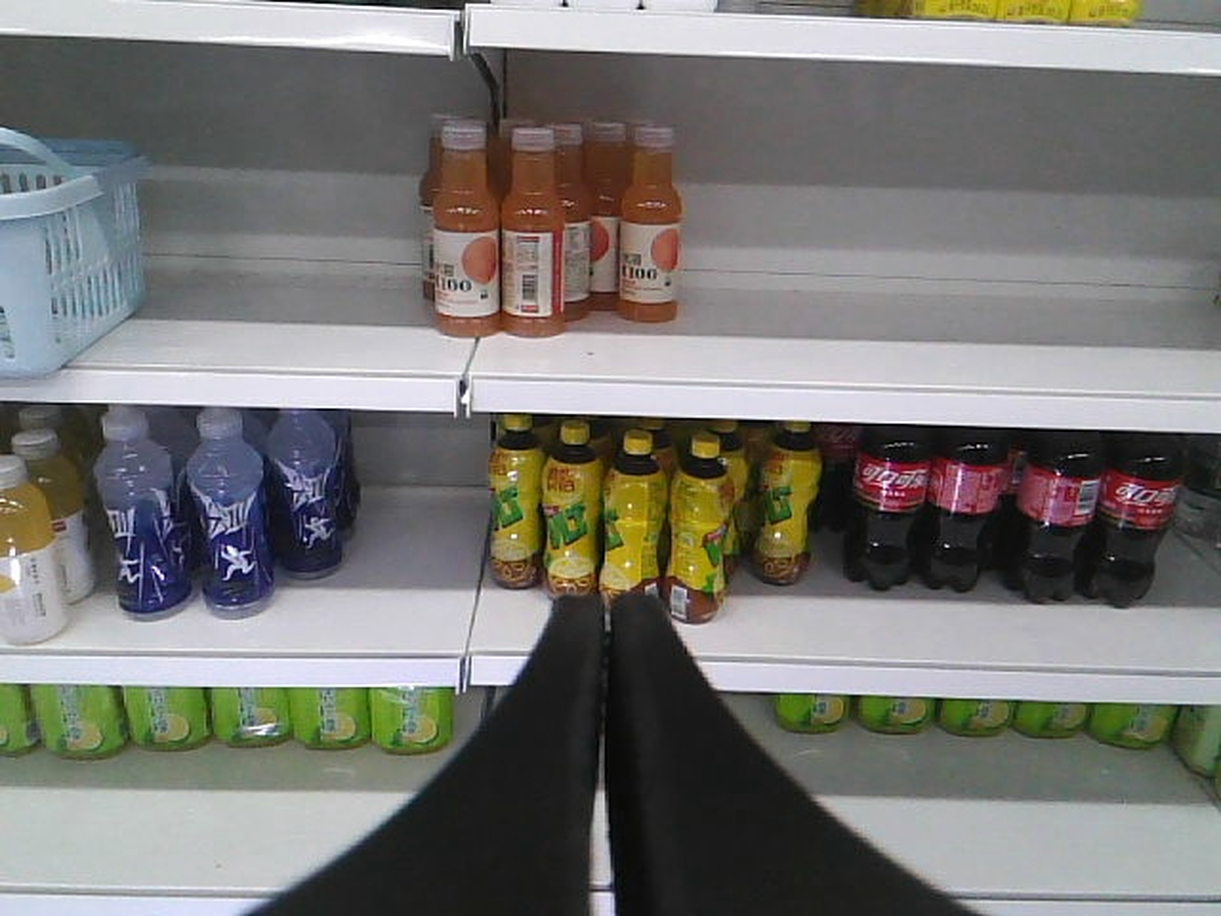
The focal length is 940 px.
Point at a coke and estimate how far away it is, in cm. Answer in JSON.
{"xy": [1141, 476], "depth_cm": 100.5}
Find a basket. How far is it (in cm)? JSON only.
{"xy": [69, 214], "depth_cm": 78.9}
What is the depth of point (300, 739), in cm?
98.1
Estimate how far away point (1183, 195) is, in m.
1.114
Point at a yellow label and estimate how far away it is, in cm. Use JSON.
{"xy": [516, 472], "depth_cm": 100.5}
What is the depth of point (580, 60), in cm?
107.2
